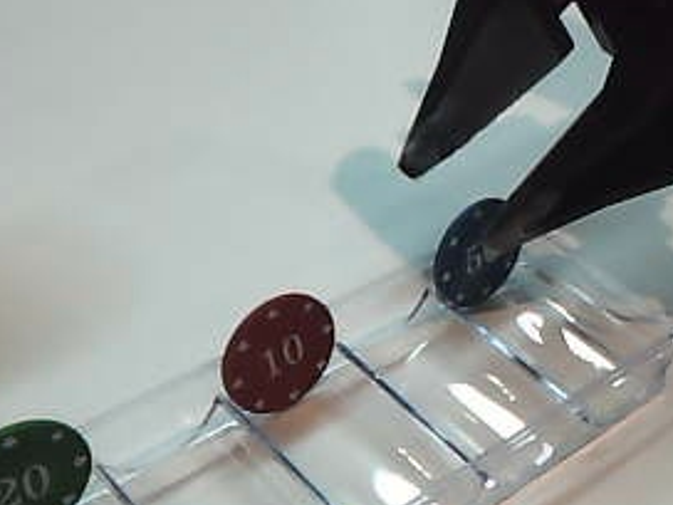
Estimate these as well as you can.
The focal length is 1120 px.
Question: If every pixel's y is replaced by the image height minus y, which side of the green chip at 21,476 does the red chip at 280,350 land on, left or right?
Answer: Right

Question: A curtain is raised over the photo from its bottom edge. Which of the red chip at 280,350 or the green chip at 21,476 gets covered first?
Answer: The green chip

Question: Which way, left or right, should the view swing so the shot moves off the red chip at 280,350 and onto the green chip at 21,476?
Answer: Left

